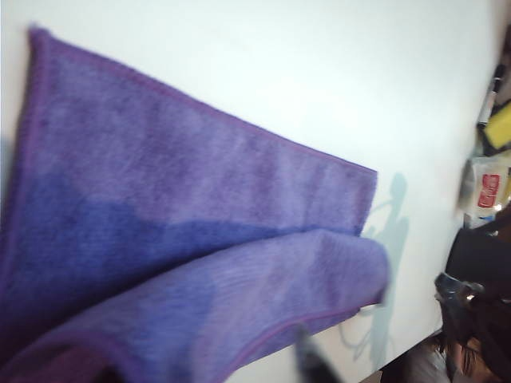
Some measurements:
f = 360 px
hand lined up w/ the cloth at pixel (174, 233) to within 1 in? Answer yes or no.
no

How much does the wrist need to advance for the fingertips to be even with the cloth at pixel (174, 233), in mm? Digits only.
70

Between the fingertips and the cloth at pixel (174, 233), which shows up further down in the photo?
the fingertips

